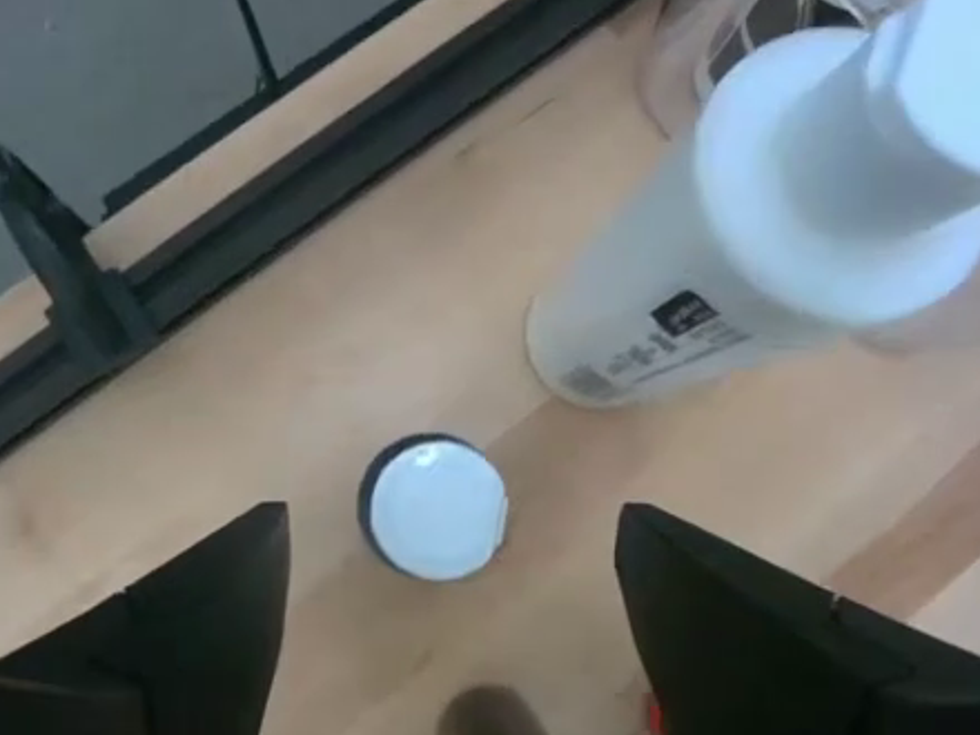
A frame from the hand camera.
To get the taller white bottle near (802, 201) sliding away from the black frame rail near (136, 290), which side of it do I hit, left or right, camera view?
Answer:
left
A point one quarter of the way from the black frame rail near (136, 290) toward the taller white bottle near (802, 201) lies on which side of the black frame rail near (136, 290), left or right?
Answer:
right
